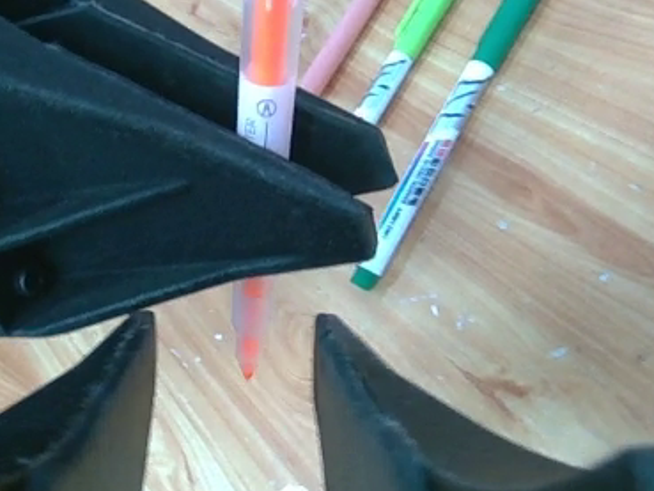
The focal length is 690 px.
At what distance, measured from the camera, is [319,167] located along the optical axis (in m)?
0.137

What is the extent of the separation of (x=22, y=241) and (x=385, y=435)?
0.080 m

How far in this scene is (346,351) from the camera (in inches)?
4.70

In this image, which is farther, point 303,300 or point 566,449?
point 303,300

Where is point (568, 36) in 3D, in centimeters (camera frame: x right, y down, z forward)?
(9.1, -8.0, 27.4)

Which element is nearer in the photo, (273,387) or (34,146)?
(34,146)

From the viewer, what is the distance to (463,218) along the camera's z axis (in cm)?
27.3

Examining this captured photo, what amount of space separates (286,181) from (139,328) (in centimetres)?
4.0

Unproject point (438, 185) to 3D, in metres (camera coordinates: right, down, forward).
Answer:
(0.043, -0.024, 0.281)

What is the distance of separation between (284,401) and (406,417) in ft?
0.657

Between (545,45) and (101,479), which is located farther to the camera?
(545,45)

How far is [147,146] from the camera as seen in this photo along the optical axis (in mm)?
116

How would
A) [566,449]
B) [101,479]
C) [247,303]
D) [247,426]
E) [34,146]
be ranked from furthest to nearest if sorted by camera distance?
[247,426], [566,449], [247,303], [34,146], [101,479]

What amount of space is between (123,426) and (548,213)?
0.197m

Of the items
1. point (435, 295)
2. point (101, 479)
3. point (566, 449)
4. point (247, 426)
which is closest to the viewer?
point (101, 479)

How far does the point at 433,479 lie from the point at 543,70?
240 mm

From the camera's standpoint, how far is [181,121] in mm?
115

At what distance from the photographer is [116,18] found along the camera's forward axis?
12.1 centimetres

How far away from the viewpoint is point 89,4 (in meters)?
0.120

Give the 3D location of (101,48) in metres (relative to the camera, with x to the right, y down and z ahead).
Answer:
(-0.042, -0.036, 0.123)

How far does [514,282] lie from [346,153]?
141mm

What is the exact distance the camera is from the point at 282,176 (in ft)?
0.393

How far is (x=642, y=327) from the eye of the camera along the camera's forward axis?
0.773ft
